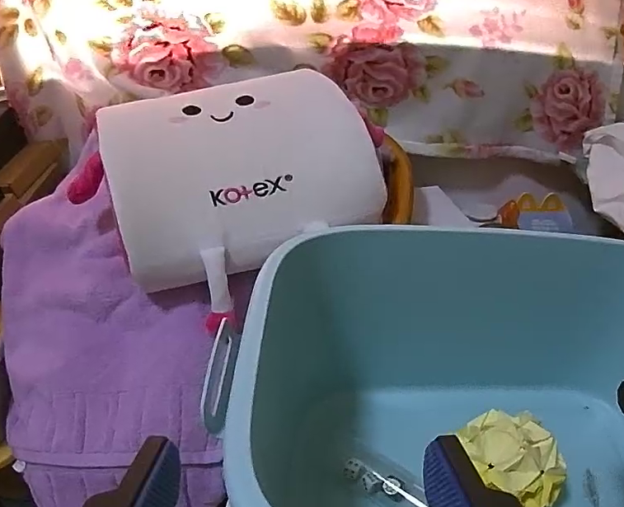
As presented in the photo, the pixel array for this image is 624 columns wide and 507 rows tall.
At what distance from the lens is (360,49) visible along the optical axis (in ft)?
2.920

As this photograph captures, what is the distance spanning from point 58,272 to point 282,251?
0.502 m

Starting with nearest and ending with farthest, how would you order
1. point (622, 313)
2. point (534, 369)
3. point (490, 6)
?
point (622, 313) < point (534, 369) < point (490, 6)

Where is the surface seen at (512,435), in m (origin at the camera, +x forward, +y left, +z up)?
(0.287, -0.128, -0.112)

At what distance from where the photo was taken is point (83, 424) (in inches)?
23.15

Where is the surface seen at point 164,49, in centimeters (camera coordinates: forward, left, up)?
(89.8, 27.9, 40.2)

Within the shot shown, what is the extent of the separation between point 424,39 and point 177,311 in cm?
65.4

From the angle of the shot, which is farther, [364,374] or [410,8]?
[410,8]

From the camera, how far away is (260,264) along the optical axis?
63.1 centimetres

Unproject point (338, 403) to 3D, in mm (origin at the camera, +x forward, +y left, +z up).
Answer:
(395, -22, -120)

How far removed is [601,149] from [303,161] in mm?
548

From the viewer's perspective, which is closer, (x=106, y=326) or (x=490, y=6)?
(x=106, y=326)

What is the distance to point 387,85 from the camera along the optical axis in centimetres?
92.3

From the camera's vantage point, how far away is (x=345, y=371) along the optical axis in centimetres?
39.8

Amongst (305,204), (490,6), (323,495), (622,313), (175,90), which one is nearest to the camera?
(323,495)

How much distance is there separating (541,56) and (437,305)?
0.734 m

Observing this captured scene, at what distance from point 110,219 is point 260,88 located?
11.53 inches

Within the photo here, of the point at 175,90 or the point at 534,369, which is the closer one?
the point at 534,369

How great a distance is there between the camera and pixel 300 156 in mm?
661

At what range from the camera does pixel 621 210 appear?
0.688 m

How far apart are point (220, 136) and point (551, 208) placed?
68.2 cm

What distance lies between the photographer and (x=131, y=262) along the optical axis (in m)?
0.573

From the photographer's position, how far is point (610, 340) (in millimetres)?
374
